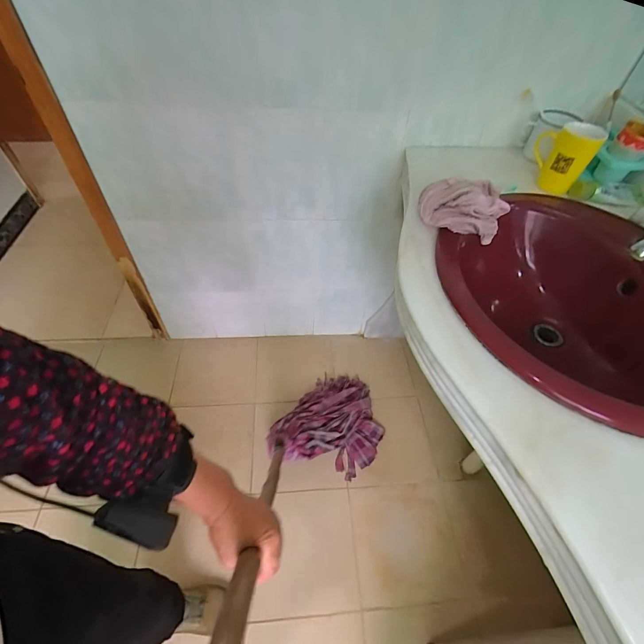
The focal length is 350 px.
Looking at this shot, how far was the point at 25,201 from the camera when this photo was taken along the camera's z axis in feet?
5.687

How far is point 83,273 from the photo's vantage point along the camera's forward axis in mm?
1711

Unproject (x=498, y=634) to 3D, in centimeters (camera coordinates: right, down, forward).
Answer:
(47.0, 83.0, 92.7)

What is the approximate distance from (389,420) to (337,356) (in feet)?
1.080

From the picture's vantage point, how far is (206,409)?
1274 mm

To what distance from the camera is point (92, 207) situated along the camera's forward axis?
94.7 centimetres

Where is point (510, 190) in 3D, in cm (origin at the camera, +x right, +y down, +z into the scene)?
(42.1, -29.3, 78.0)

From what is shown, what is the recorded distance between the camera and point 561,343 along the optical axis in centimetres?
69.3

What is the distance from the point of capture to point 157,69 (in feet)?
2.249

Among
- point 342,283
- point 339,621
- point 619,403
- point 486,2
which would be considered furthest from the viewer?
point 342,283

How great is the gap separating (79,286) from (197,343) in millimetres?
778

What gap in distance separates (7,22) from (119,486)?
0.864m

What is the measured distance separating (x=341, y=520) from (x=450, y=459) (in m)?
0.423

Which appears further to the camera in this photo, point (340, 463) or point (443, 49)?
point (340, 463)

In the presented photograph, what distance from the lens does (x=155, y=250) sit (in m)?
1.062

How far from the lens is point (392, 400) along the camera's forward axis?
4.415 feet

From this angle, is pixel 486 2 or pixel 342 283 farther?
pixel 342 283

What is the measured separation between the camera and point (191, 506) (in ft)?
1.244

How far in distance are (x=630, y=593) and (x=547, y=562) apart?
8.3cm

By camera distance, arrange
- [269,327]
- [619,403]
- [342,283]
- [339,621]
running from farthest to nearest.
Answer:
[269,327] > [342,283] > [339,621] > [619,403]

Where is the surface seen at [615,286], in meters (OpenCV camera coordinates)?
(0.555, -0.067, 0.660)

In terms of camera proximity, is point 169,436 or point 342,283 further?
point 342,283

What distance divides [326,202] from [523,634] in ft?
4.211
